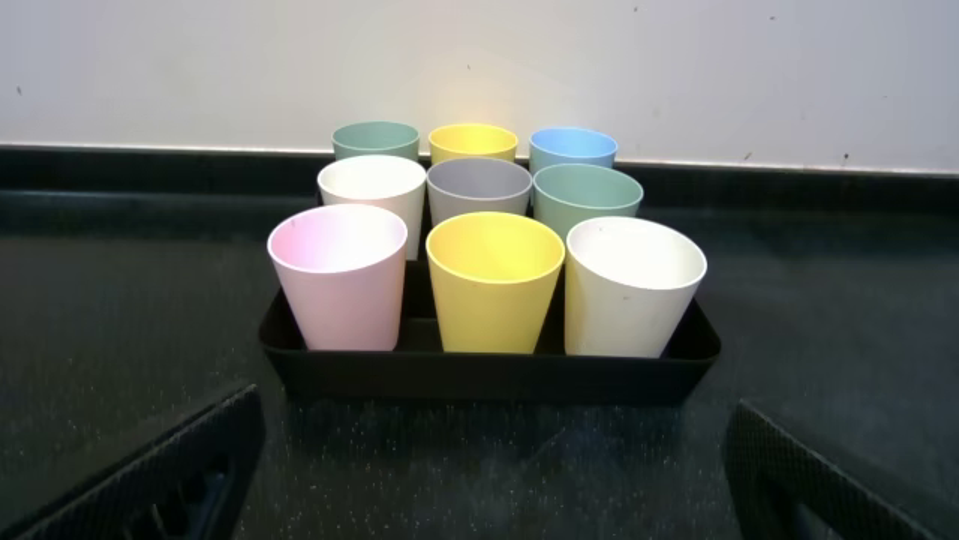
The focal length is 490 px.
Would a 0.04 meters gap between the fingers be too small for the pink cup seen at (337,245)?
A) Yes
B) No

A

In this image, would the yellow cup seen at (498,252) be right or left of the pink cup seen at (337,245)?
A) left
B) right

B

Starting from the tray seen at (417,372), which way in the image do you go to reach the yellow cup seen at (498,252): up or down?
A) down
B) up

B

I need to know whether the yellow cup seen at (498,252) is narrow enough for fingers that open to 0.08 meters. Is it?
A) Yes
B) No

A

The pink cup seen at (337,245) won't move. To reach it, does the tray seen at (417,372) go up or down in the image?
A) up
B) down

A

